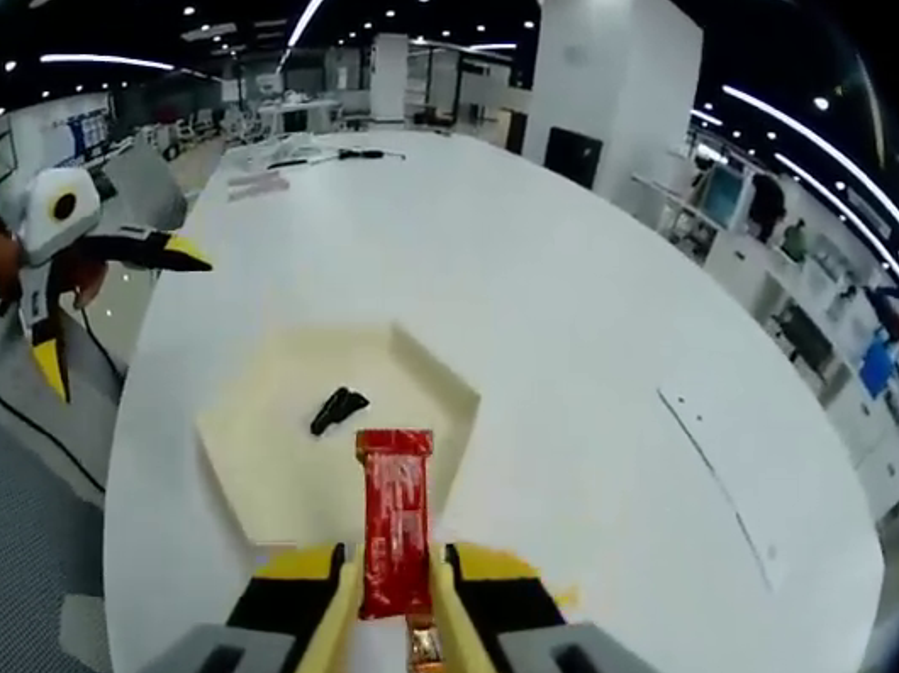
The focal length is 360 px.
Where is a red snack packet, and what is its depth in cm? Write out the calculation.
Pixel: (392, 456)
Endpoints: (365, 524), (426, 524)
Size in pixels = 426 − 365 = 61 px
Actual size ≈ 2.5 cm
Depth = focal length × actual size / size in pixels = 360 × 2.5 / 61 = 14.8 cm
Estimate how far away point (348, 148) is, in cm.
100.9
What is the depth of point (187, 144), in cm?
443.3
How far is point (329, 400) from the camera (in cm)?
28.5
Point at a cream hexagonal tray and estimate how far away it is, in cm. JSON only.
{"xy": [290, 482], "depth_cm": 24.7}
